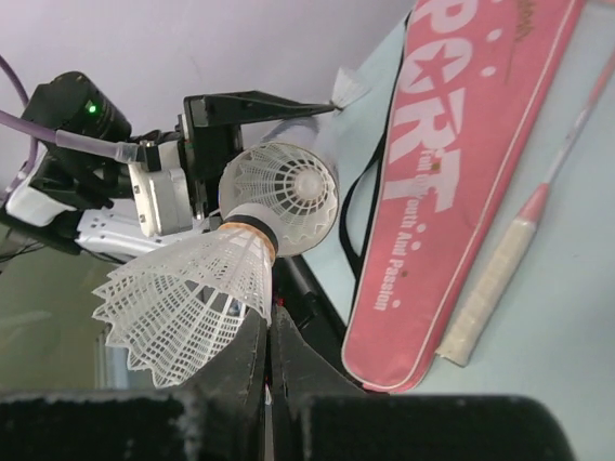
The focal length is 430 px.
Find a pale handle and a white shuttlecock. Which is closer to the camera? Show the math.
Pale handle: at (461, 336), depth: about 42.6 cm
White shuttlecock: at (276, 175), depth: about 25.2 cm
Depths: 25.2 < 42.6
Closer: white shuttlecock
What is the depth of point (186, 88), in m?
0.752
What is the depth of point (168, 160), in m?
0.304
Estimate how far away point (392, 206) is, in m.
0.567
